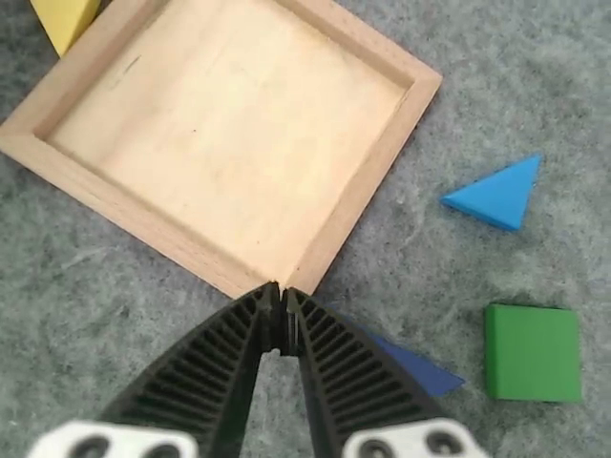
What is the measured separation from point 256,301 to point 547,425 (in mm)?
132

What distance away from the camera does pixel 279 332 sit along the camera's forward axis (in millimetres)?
119

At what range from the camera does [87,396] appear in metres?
0.145

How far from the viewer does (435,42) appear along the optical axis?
0.614 ft

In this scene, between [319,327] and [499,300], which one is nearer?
[319,327]

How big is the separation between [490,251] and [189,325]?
121mm

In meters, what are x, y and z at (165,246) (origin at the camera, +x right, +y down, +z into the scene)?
(-0.052, 0.006, 0.152)

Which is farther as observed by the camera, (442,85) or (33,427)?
(442,85)

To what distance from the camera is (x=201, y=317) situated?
0.154 metres

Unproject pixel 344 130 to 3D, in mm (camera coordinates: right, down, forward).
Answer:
(12, -40, 174)

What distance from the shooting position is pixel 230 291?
6.02 inches

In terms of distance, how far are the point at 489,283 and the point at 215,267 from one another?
10.8 cm

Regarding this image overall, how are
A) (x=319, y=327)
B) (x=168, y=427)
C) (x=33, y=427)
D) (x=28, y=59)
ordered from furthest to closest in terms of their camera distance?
(x=28, y=59), (x=33, y=427), (x=319, y=327), (x=168, y=427)

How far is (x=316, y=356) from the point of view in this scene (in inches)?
3.79

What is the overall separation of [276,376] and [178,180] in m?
0.081

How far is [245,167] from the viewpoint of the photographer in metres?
0.166

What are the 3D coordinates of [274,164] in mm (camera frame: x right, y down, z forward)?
(-15, -25, 167)

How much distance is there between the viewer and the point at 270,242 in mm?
163

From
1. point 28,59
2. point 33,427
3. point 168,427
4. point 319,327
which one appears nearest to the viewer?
point 168,427

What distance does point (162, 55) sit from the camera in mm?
167

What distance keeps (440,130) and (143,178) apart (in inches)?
4.73

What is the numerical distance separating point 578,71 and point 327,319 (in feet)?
0.577
